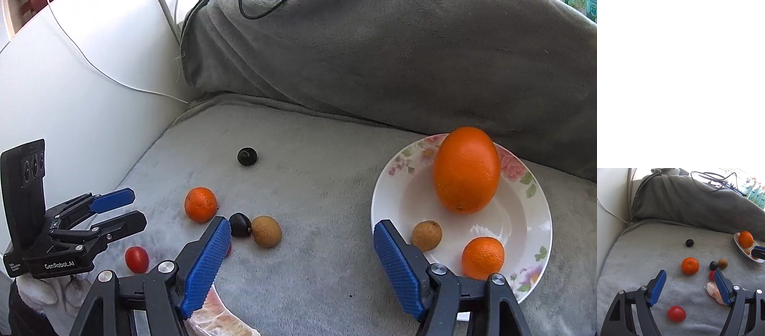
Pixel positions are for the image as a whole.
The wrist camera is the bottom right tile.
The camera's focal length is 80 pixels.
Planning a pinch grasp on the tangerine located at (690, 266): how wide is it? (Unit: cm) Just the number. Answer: 4.1
